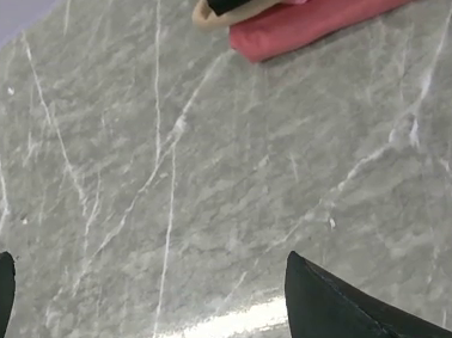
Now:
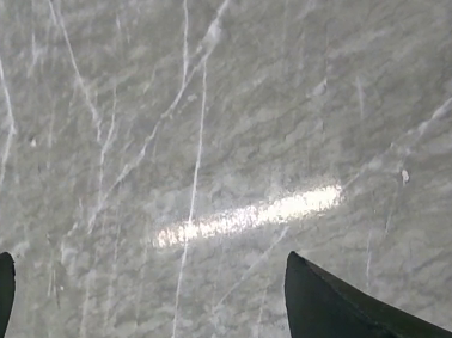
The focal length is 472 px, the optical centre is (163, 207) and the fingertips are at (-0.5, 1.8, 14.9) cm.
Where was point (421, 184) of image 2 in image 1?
[345, 228]
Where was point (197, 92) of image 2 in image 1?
[168, 171]
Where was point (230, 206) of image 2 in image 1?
[197, 260]
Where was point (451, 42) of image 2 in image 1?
[354, 124]
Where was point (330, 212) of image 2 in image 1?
[277, 257]
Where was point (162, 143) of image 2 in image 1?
[139, 213]
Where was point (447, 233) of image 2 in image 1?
[368, 264]
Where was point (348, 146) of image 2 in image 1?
[288, 204]
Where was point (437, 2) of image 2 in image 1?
[341, 98]
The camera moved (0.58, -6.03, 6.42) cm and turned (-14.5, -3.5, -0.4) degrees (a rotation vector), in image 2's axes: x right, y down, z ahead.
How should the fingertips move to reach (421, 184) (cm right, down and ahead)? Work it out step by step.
Match in image 1: (345, 228)
Lens distortion: small
Corrected for the turn = (345, 228) rotated by (14.5, 3.5, 0.4) degrees = (384, 107)
Disparity in y = 107 − 184 = -77 px
Pixels from centre = 107 − 207 = -100 px
Depth = (focal length × move down − pixels from centre × move ahead) / disparity = (472 × (-6.03) − (-100) × 6.42) / (-77) = (-2846.16 − (-642)) / (-77) = -2204.16 / (-77) = 28.6 cm
Right of the camera = (x − centre x) × depth / focal length = (421 − 163) × 28.6 / 472 = 15.6 cm
Down from the camera = (y − centre y) × depth / focal length = (184 − 207) × 28.6 / 472 = -1.4 cm
Offset = (right, down, depth) − fingertips = (15.6, -1.4, 28.6) − (-0.5, 1.8, 14.9) = (16.1, -3.2, 13.7) cm
Would closing now pinch that exact spot? no
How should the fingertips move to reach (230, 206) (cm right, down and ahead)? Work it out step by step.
Match in image 1: (197, 260)
Lens distortion: small
Corrected for the turn = (197, 260) rotated by (14.5, 3.5, 0.4) degrees = (227, 140)
Disparity in y = 140 − 206 = -66 px
Pixels from centre = 140 − 207 = -67 px
Depth = (focal length × move down − pixels from centre × move ahead) / disparity = (472 × (-6.03) − (-67) × 6.42) / (-66) = (-2846.16 − (-430.14)) / (-66) = -2416.02 / (-66) = 36.6 cm
Right of the camera = (x − centre x) × depth / focal length = (230 − 163) × 36.6 / 472 = 5.2 cm
Down from the camera = (y − centre y) × depth / focal length = (206 − 207) × 36.6 / 472 = -0.1 cm
Offset = (right, down, depth) − fingertips = (5.2, -0.1, 36.6) − (-0.5, 1.8, 14.9) = (5.7, -1.9, 21.7) cm
Would closing now pinch that exact spot? no
